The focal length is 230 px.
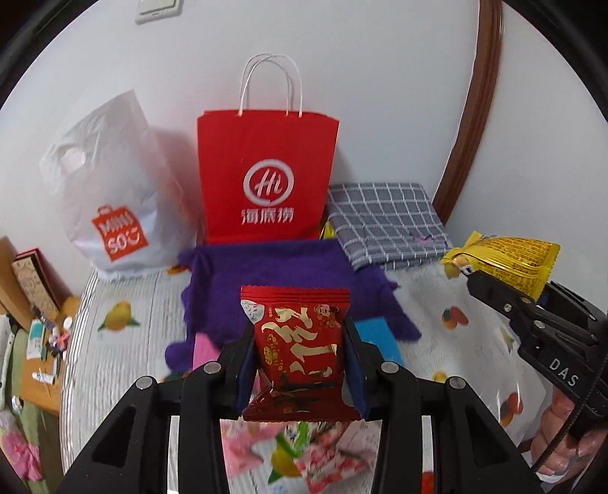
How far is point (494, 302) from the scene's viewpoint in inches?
4.19

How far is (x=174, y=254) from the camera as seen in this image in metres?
0.383

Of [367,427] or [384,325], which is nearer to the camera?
[367,427]

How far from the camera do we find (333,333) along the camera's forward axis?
97 millimetres

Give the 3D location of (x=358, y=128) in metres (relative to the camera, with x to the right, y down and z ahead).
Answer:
(0.132, -0.305, 0.450)

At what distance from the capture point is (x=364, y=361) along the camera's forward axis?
0.258ft

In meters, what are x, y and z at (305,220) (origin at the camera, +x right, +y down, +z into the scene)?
(0.010, -0.084, 0.444)

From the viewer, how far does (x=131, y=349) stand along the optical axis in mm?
270

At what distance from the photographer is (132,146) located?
0.742 feet

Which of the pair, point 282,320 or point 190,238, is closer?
point 282,320

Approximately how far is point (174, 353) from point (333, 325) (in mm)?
256

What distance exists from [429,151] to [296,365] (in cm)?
68.3

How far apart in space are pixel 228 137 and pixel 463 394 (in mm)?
371

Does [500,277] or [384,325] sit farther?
[384,325]

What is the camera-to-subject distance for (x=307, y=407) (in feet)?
0.289

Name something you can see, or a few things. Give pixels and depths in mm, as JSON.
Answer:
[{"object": "red paper bag", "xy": [266, 182], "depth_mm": 368}, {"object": "loose snacks", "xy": [304, 452], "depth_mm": 196}, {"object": "fruit-print bench", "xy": [125, 304], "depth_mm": 323}]

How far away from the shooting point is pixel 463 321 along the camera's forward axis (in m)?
0.387

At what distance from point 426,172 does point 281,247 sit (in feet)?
1.636
